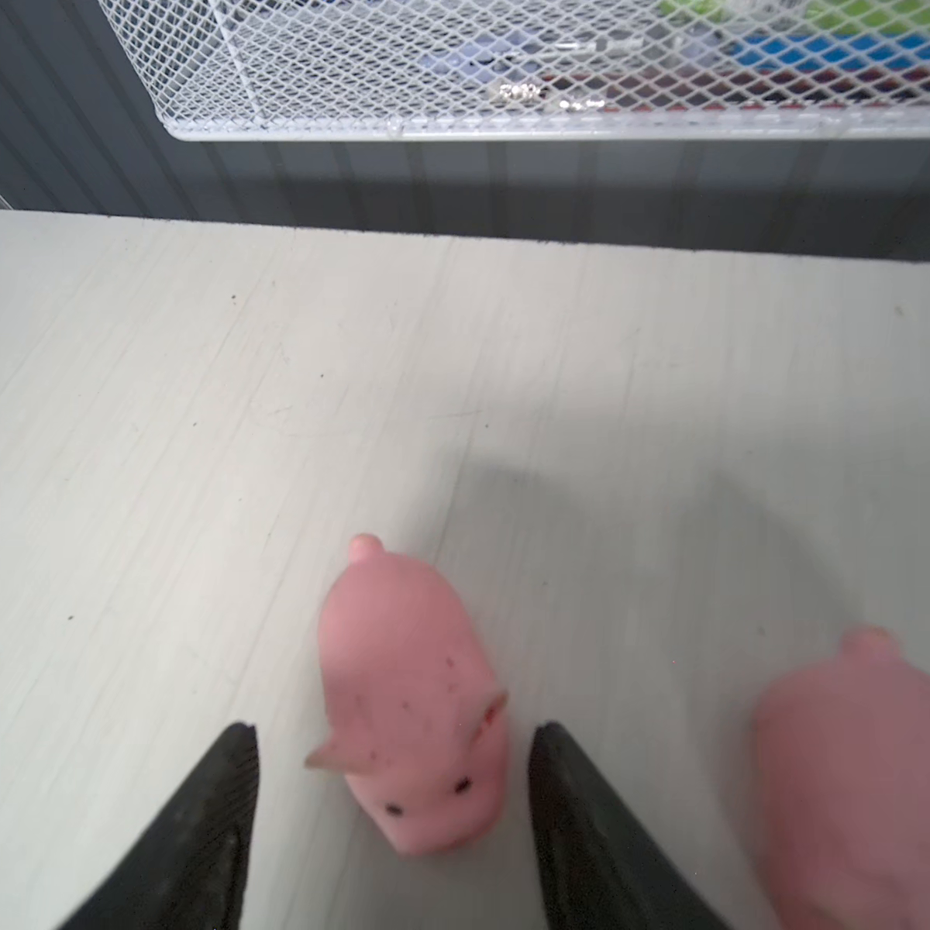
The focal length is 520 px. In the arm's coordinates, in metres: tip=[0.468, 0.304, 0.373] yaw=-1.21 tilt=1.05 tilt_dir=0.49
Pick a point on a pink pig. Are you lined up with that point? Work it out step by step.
Pink pig: at (900, 818)
Spot straight below the gripper: (403, 755)
Gap right in the picture ≈ 0.069 m
Gap up in the picture ≈ -0.010 m
Picture right, in the arm's axes = (cos(yaw), sin(yaw)) = (cos(-1.21), sin(-1.21)) = (0.353, -0.936)
Picture up, in the arm's axes = (-sin(yaw), cos(yaw)) = (0.936, 0.353)
Move = gap right * picture right + gap up * picture up = 0.069 * (0.353, -0.936) + (-0.010) * (0.936, 0.353) = (0.015, -0.068) m
Target = tip + move = (0.468, 0.304) + (0.015, -0.068) = (0.483, 0.236) m
Length of the move = sqrt(0.015^2 + (-0.068)^2) = 0.070 m
Lined up (within 0.02 m)? 0.070 >= 0.02, so no
